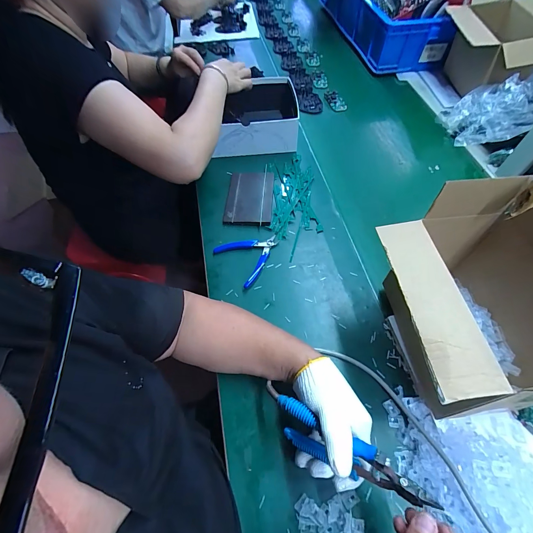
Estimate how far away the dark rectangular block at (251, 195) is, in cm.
64.6
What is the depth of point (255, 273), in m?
0.57
